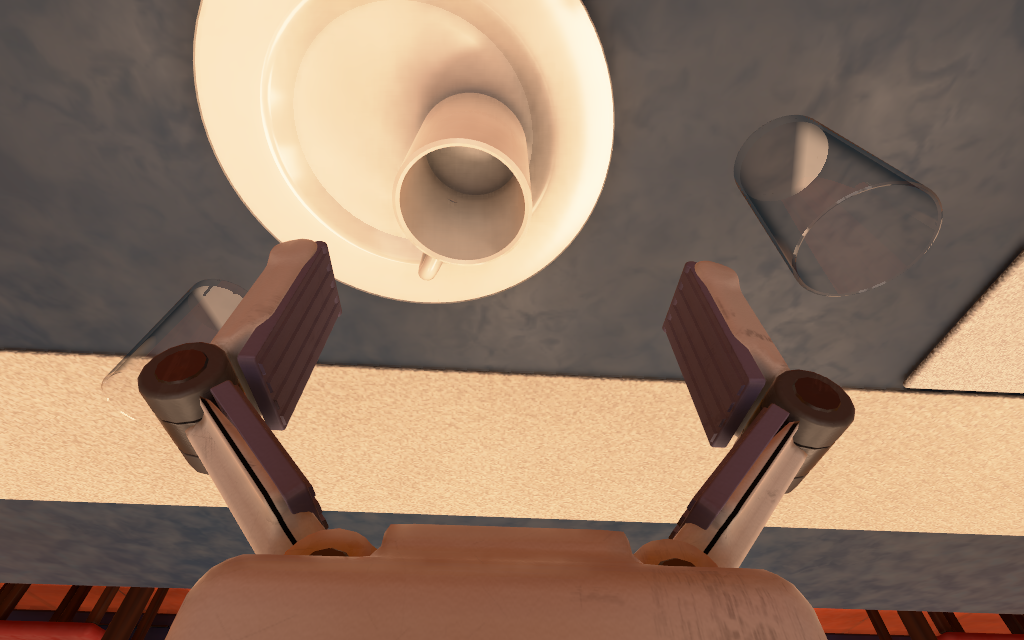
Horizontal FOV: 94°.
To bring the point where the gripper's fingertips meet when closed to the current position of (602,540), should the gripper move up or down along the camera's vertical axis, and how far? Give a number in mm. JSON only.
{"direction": "down", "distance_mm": 38}

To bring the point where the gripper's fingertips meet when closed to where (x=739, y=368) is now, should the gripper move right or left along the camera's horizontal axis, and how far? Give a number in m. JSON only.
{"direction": "right", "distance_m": 0.050}

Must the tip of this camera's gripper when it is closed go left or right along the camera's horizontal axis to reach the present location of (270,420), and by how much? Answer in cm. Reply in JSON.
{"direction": "left", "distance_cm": 5.2}

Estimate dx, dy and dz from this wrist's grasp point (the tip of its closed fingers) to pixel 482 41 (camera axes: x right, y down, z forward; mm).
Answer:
(-16, -154, 144)

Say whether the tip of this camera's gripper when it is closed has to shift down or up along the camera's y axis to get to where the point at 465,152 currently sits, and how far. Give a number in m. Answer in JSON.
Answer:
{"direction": "up", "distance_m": 0.102}

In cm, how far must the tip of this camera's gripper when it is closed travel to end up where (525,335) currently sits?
31.0

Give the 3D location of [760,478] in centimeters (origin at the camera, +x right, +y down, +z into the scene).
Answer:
(4.2, 2.7, 8.0)

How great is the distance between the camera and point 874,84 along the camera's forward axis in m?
0.298

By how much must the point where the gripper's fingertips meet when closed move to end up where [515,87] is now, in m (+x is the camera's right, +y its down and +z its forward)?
(0.004, -0.135, 0.161)

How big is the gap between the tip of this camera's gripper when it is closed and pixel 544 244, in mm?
227

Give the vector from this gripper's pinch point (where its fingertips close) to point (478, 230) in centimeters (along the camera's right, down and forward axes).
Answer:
(-2.0, -4.7, 16.8)

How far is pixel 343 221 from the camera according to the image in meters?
0.354

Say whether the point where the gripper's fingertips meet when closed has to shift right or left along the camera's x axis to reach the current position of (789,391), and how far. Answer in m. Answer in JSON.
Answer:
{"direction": "right", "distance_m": 0.056}

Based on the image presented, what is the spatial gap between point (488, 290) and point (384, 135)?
13.7 cm

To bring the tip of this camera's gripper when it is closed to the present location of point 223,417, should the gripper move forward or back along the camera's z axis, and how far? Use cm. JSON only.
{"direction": "back", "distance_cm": 5.3}

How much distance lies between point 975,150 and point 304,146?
458 mm

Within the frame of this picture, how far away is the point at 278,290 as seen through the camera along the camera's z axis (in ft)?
0.354

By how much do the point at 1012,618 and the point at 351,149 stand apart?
365.7 cm

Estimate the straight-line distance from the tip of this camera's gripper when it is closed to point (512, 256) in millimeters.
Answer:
232

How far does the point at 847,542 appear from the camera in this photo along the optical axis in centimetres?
72.5
